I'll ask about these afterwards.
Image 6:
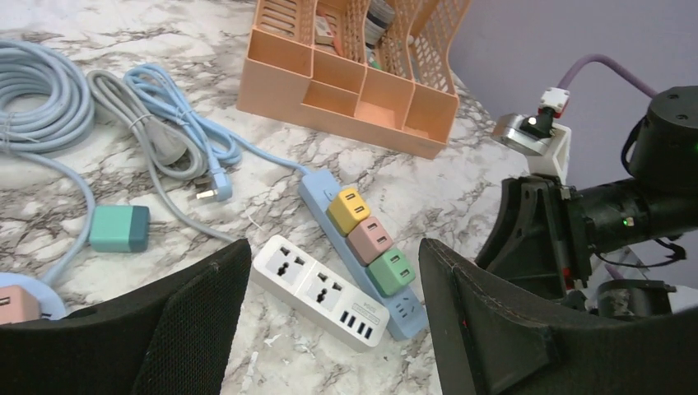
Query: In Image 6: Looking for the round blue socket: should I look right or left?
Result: left
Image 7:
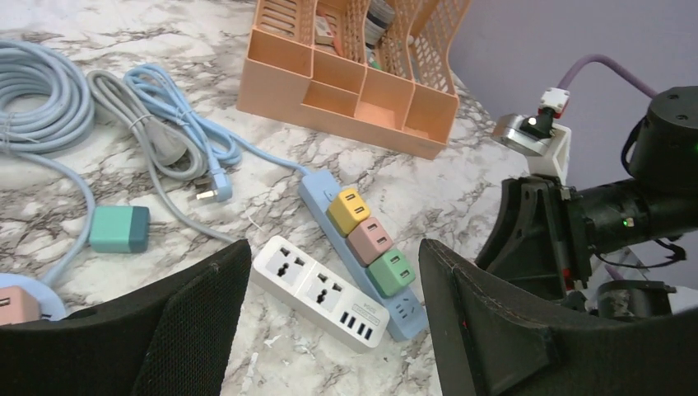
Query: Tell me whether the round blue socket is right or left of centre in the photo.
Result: left
